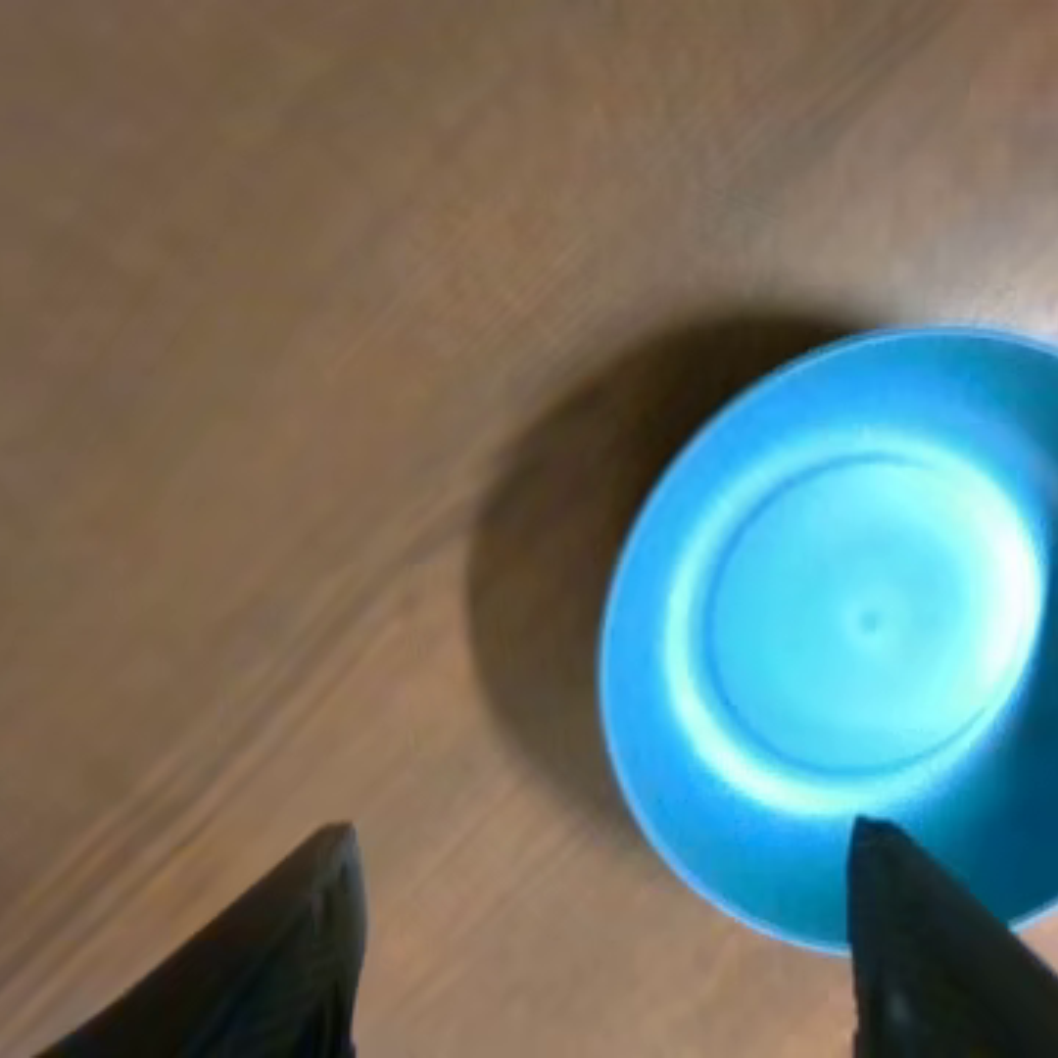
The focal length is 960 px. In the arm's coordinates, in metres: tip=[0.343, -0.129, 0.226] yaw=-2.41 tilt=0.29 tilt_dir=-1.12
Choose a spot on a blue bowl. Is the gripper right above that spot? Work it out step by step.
Blue bowl: at (918, 612)
Spot straight below the gripper: (533, 523)
Error right in the picture: about 0.136 m
Error up in the picture: about -0.032 m
Picture right, in the arm's axes = (cos(yaw), sin(yaw)) = (cos(-2.41), sin(-2.41)) = (-0.744, -0.668)
Picture up, in the arm's axes = (-sin(yaw), cos(yaw)) = (0.668, -0.744)
Move = error right * picture right + error up * picture up = 0.136 * (-0.744, -0.668) + (-0.032) * (0.668, -0.744) = (-0.123, -0.067) m
Goal = tip + move = (0.343, -0.129) + (-0.123, -0.067) = (0.220, -0.196) m
Length of the move = sqrt((-0.123)^2 + (-0.067)^2) = 0.140 m
Lined up (within 0.02 m)? 0.140 >= 0.02, so no
